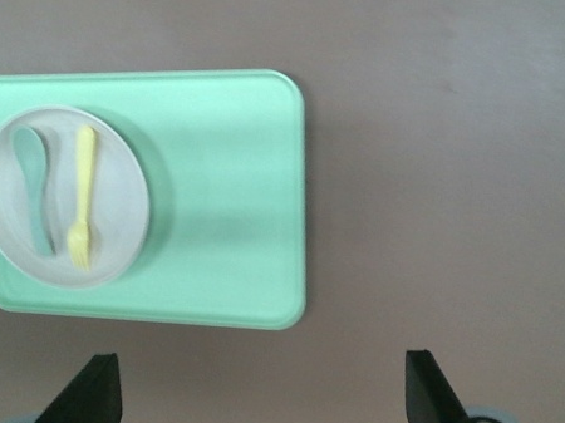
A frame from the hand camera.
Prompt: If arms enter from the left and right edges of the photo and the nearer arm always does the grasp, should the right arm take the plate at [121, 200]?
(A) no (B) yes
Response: (A)

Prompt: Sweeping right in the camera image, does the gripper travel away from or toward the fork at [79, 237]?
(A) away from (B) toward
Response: (A)

